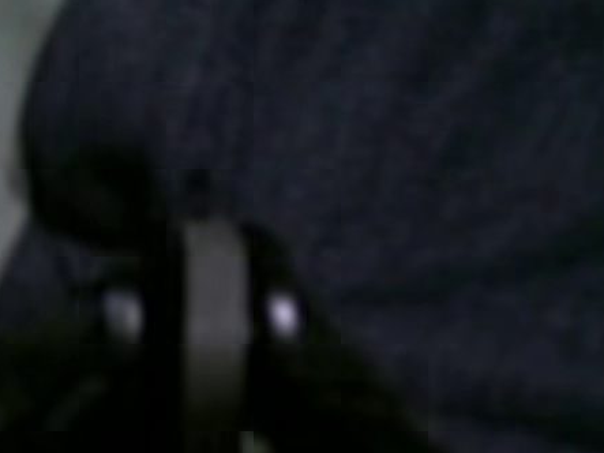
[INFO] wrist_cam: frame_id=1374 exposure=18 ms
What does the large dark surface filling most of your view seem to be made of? It looks like a dark woven fabric, possibly denim.
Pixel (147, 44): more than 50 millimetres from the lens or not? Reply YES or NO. YES
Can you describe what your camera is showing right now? A dim, blurry close-up of dark bluish fabric-like material, with a grey vertical strip between two small bright spots at the lower left and a pale patch at the left edge.
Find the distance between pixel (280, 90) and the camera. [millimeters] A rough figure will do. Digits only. 124
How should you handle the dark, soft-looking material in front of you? Pinch a fold gently, without yanking.
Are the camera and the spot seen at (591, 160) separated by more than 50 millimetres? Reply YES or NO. YES
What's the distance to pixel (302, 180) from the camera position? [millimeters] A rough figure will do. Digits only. 119
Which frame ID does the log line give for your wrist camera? The log line gives frame ID 1374.
